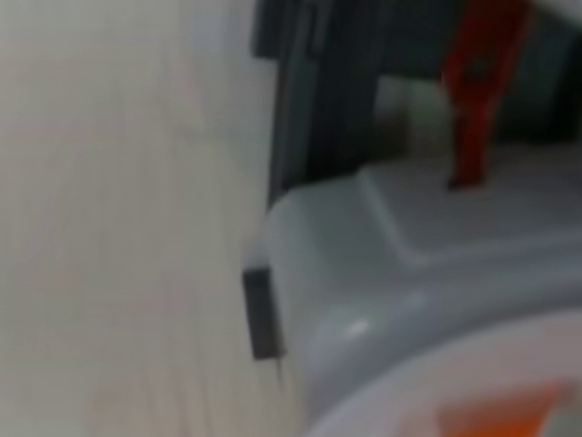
measured depth of point <239, 59>: 137 millimetres.
measured depth of point <260, 190>: 148 millimetres.
measured depth of point <236, 8>: 133 millimetres.
measured depth of point <421, 122>: 137 millimetres.
measured depth of point <275, 374>: 166 millimetres.
point-to-point distance point <260, 190>–point <239, 59>: 24 millimetres.
Euclidean distance point <421, 122> to point <275, 374>: 58 millimetres.
